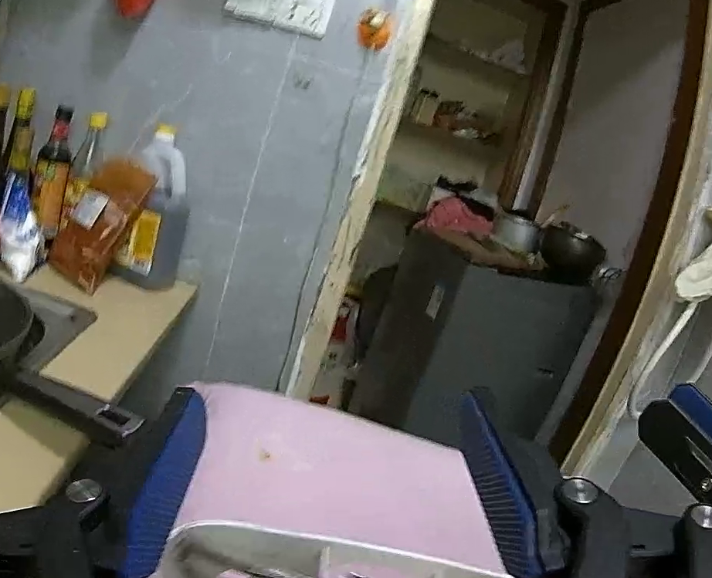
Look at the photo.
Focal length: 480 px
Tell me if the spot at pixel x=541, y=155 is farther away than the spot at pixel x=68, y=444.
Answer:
Yes
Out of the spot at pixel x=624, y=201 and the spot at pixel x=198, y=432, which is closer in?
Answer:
The spot at pixel x=198, y=432
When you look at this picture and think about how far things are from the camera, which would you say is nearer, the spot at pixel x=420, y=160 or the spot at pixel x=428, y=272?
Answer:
The spot at pixel x=428, y=272
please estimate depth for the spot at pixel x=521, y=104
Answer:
About 1.98 m
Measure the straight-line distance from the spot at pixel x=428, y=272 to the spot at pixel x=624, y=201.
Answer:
About 0.68 m
